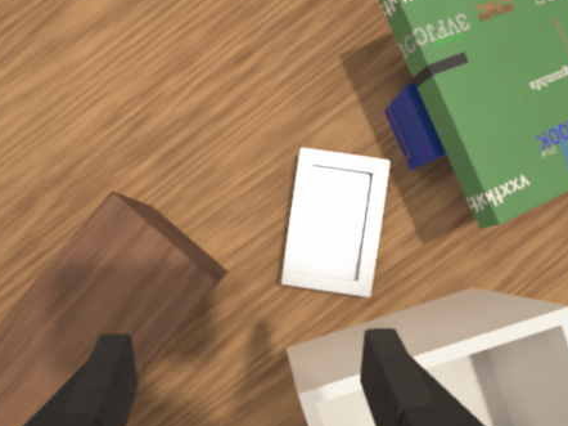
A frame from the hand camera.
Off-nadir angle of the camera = 5°
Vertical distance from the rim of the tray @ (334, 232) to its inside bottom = 0.8 centimetres
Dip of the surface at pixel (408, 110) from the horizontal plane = 89°
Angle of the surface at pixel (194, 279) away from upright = 90°
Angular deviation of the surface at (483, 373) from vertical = 90°
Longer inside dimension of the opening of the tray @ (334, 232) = 6.3 centimetres
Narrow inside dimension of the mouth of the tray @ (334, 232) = 3.6 centimetres
